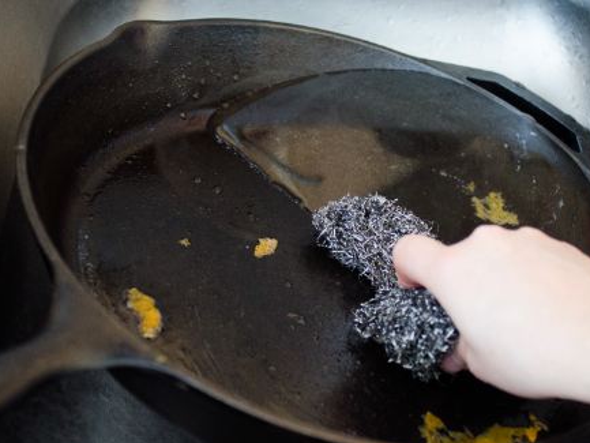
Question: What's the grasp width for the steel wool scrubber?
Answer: 1.7 in

